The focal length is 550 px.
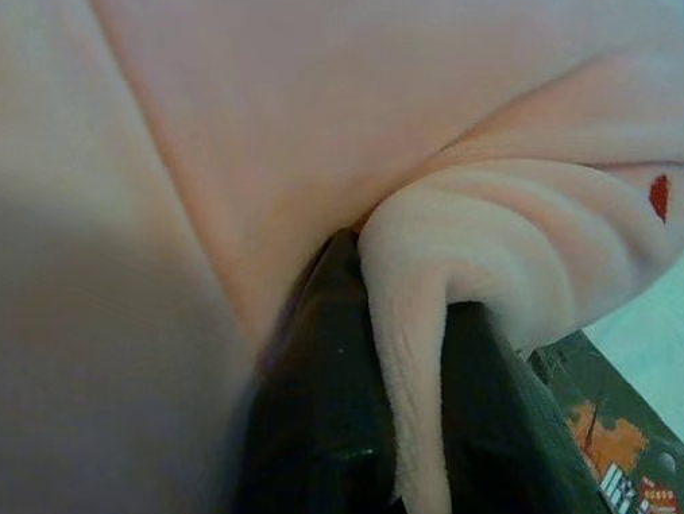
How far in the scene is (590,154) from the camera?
105 mm

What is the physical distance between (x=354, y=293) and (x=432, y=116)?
4.1 cm

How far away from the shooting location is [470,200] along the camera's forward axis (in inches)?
3.35

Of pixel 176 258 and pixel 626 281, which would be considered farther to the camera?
pixel 626 281

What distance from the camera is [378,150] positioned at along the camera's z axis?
9.0 centimetres

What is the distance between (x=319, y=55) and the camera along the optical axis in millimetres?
84

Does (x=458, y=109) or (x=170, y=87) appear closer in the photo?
(x=170, y=87)

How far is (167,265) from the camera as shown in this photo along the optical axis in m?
0.070

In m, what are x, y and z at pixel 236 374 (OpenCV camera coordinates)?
(-0.015, 0.016, 0.076)

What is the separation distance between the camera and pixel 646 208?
10.4 centimetres

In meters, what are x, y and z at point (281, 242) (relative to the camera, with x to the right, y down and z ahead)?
(-0.009, -0.002, 0.082)

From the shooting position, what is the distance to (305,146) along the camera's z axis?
8.4 cm

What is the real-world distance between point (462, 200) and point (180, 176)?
4.2cm

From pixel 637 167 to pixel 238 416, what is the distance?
9.1 centimetres

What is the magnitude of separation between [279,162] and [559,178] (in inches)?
2.01

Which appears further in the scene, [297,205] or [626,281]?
[626,281]

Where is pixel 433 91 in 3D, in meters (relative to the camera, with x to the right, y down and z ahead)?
(0.016, -0.029, 0.094)

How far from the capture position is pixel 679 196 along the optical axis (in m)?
0.114

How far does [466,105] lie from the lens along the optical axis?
98 mm

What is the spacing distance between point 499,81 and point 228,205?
0.057 meters
